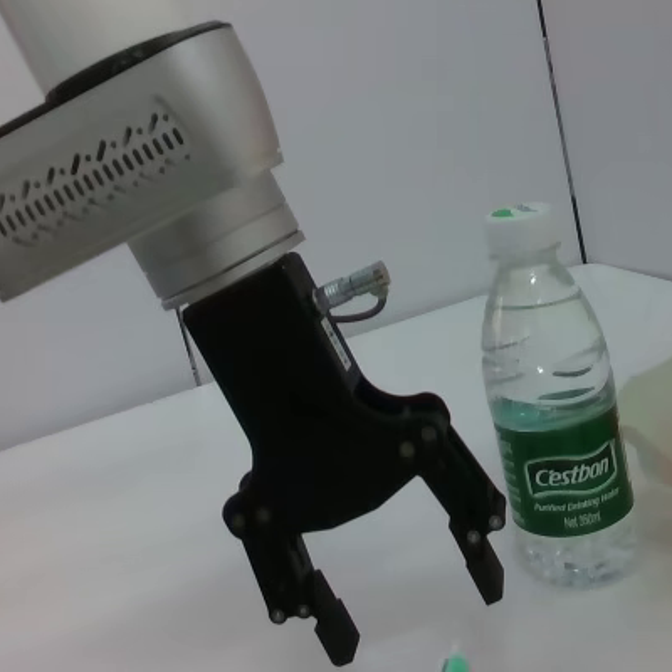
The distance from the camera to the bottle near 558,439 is 45.5 centimeters.
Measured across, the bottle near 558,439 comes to 5.8 centimeters.
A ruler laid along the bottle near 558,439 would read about 17.8 centimeters.
